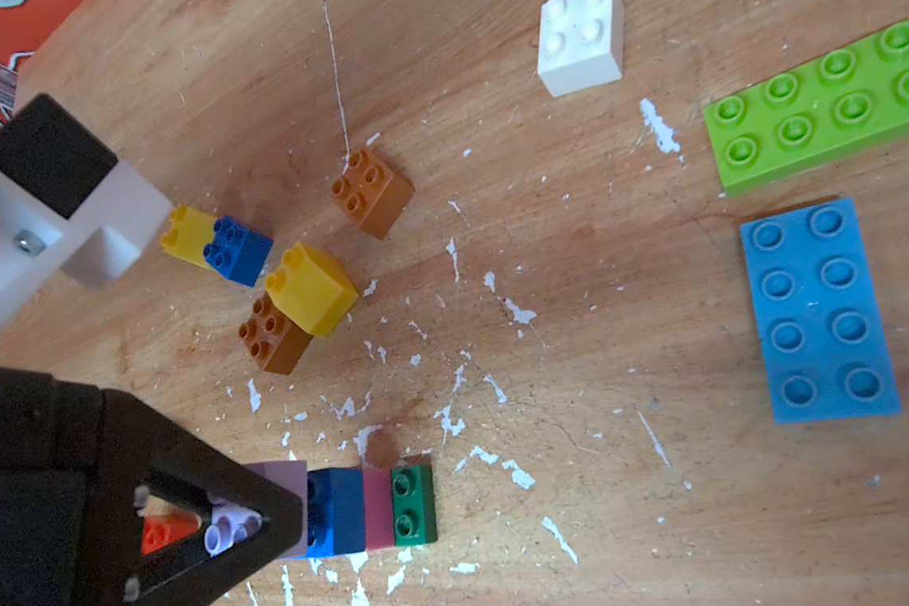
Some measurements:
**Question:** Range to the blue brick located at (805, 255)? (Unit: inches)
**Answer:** 6.9 in

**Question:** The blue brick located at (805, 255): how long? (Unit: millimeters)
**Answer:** 64 mm

